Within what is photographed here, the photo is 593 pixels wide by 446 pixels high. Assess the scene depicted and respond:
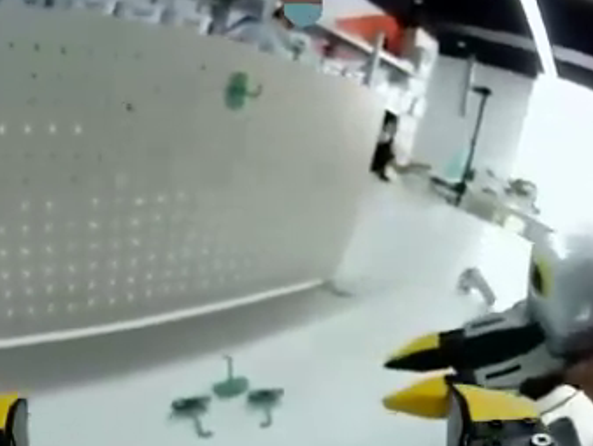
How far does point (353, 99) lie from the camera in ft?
1.874

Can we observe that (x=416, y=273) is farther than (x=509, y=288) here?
No

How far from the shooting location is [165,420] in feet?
1.074

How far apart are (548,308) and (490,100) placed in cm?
549.9

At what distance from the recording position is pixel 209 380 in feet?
1.324

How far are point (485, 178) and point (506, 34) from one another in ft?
6.921

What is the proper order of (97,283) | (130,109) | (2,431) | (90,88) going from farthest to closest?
(97,283), (130,109), (90,88), (2,431)

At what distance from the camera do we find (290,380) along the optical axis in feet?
1.453

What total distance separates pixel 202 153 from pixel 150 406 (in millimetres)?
292

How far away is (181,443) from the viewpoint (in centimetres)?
30.7

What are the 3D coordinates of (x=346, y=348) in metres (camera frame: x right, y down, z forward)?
(0.079, 0.187, 0.537)

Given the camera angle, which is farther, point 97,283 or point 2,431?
point 97,283

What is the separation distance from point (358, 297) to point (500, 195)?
127.44 inches

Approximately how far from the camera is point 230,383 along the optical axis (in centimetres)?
40.5

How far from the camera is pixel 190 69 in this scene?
1.199 feet

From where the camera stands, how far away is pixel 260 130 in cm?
46.8

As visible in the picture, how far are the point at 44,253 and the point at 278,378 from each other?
314 millimetres

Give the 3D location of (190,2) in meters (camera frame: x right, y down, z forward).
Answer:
(-0.795, -1.805, 2.573)

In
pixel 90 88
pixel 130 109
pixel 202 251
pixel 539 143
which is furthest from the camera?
pixel 539 143

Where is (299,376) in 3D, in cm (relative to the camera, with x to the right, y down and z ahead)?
(0.8, 19.6, 45.2)

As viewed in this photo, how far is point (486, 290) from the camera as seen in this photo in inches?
32.72

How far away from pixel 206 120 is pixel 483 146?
518.0cm

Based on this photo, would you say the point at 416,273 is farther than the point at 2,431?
Yes
